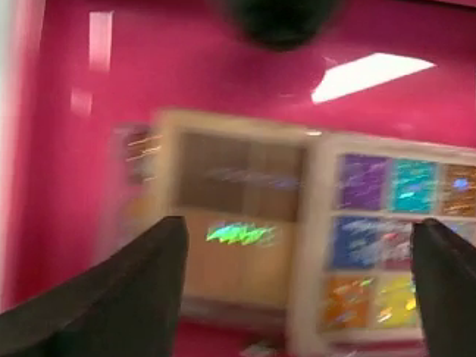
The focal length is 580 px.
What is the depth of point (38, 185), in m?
0.191
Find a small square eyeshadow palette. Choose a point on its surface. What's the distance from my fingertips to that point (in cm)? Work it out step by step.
Where the fingertips would meet: pixel (298, 230), depth ≈ 14.9 cm
Small square eyeshadow palette: pixel (375, 187), depth ≈ 18.7 cm
Forward = object depth - fingertip depth = 18.7 - 14.9 = 3.8 cm
Right of the fingertips ≈ 2.4 cm
Down from the fingertips ≈ -0.8 cm
Total distance = √(forward² + right² + down²) = √(3.8² + 2.4² + (-0.8)²) = 4.6 cm
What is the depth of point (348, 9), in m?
0.203
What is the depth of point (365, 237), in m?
0.186
